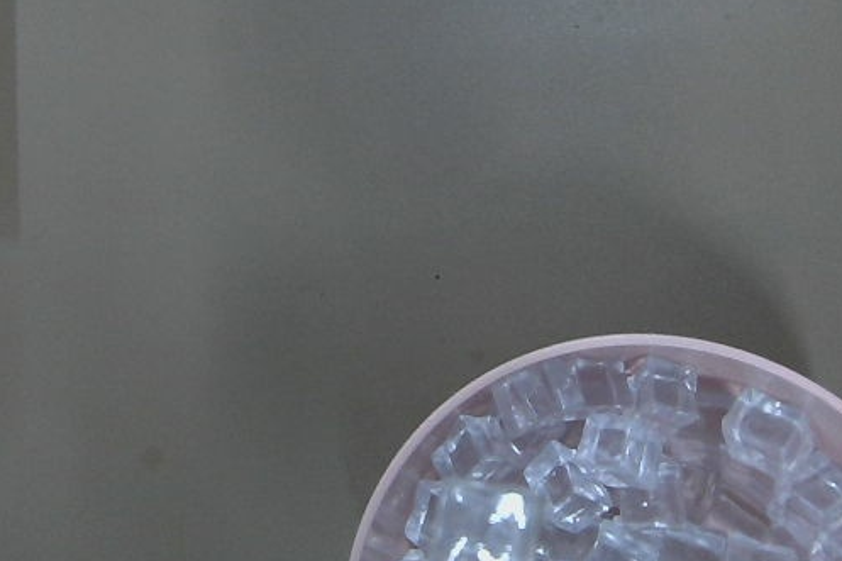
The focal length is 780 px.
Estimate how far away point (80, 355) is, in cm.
38.5
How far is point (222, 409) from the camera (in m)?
0.373
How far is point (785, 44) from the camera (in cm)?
34.5
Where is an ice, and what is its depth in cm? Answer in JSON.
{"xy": [483, 533], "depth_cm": 17.0}
